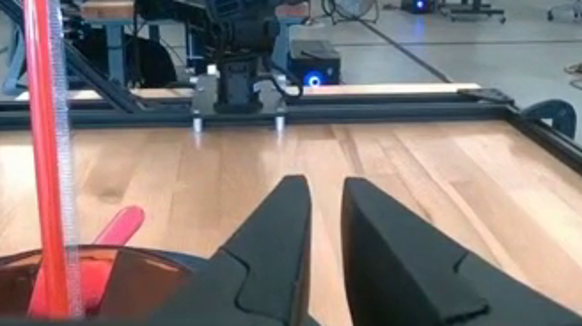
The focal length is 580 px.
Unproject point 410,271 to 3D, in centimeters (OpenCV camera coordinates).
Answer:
(1.5, 1.3, 7.2)

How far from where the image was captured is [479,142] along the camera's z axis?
731mm

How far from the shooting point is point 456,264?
0.07 m

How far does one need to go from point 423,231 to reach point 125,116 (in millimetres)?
729

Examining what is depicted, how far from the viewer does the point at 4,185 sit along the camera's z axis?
1.900 feet

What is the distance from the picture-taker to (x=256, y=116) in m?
0.76

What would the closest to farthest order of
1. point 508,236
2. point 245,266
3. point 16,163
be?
point 245,266 → point 508,236 → point 16,163

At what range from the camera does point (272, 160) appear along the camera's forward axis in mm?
666

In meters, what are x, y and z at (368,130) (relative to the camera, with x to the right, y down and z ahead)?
(0.102, -0.045, 0.764)

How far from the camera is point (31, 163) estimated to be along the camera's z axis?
0.63 metres

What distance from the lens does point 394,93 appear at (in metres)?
0.89

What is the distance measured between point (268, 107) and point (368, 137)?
142mm

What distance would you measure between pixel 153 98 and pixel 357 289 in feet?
2.54

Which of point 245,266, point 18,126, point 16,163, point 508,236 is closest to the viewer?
point 245,266

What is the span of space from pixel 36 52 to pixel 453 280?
10.7 centimetres

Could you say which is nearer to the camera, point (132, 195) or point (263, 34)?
point (132, 195)

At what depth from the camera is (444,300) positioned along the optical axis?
6.5 cm

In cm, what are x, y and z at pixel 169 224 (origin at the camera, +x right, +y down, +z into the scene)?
(-11.0, 5.4, 52.0)

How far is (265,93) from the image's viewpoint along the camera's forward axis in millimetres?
812

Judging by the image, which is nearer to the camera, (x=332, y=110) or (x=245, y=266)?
(x=245, y=266)

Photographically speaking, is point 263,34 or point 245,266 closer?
point 245,266

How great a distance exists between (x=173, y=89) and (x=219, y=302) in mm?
847
